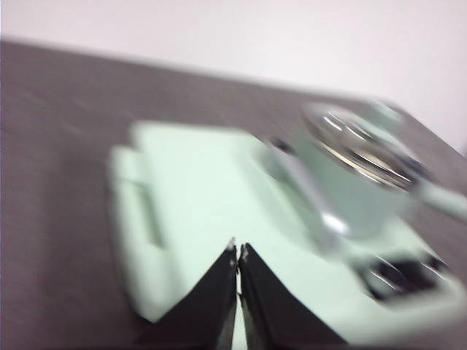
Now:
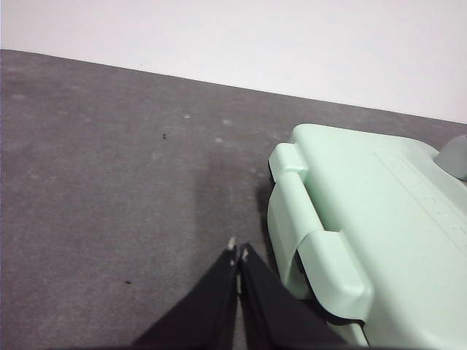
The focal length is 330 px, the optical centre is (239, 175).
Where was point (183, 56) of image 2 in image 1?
[23, 19]
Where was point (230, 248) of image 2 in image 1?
on the gripper
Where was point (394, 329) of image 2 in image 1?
hidden
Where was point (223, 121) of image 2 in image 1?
[76, 102]
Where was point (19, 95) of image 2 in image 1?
out of view
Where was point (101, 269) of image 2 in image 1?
out of view
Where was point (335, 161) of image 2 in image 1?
[170, 170]
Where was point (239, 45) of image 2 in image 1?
[90, 9]
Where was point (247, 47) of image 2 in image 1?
[100, 11]
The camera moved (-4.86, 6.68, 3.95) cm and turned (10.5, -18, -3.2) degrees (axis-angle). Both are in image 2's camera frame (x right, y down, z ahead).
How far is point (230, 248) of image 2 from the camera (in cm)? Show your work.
In image 1: it moves with the camera, so can't triangulate
Depth by eye ≈ 12.0 cm
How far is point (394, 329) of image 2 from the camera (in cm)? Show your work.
In image 1: hidden, so can't triangulate
Depth by eye ≈ 16.7 cm
